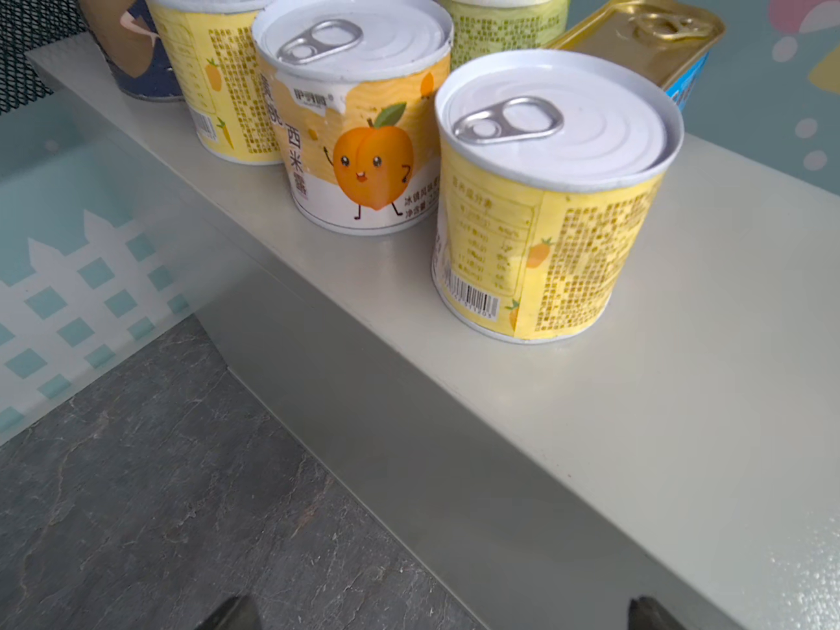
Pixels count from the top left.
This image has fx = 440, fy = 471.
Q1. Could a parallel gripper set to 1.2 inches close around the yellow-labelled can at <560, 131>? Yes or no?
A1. no

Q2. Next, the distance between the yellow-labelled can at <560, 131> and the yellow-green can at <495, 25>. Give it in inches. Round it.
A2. ~4 inches

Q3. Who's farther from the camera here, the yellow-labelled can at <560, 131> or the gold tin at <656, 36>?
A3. the gold tin

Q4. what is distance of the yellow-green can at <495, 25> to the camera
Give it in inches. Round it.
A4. ~7 inches

